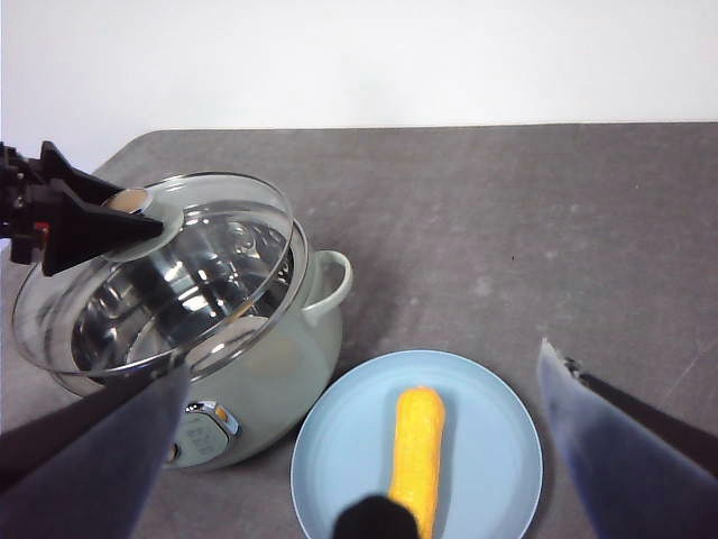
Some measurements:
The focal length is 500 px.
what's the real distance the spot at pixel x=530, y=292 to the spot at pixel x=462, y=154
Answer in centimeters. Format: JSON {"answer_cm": 27.9}
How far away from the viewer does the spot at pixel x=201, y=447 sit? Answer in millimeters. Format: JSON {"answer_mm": 379}
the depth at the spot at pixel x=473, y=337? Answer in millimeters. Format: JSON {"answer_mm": 497}
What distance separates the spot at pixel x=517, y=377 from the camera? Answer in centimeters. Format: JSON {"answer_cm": 45.6}
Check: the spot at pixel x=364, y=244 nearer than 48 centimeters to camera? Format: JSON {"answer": false}
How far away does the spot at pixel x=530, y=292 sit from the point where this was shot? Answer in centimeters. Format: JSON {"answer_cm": 52.2}
